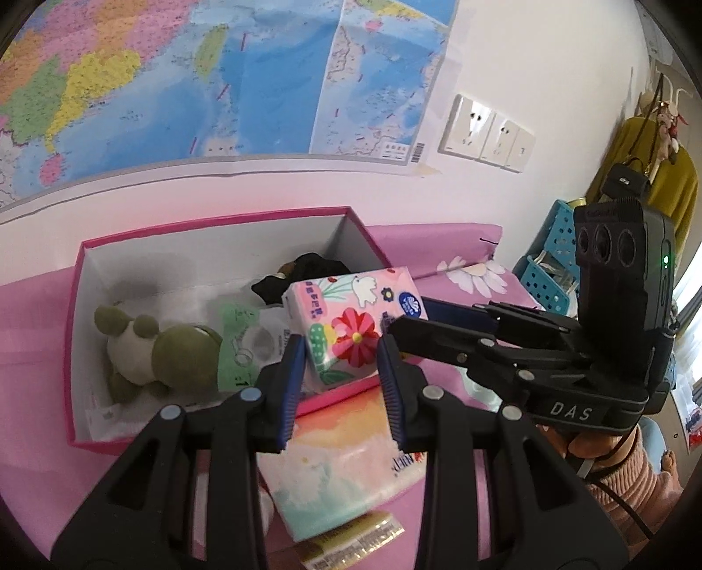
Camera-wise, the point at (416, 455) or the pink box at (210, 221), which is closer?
The point at (416, 455)

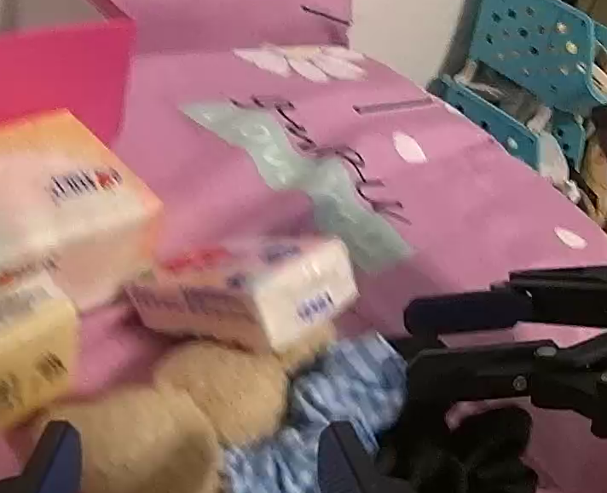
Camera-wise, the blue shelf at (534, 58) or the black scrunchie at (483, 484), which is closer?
The black scrunchie

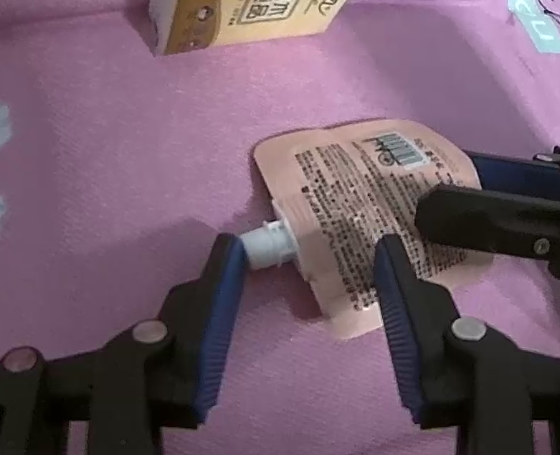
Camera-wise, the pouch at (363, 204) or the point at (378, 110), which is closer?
The pouch at (363, 204)

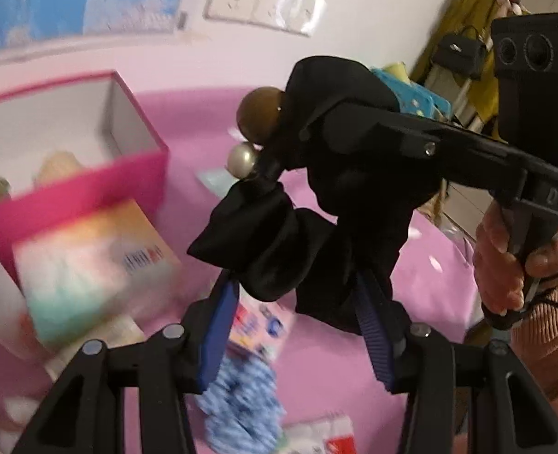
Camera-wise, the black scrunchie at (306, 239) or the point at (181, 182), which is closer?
The black scrunchie at (306, 239)

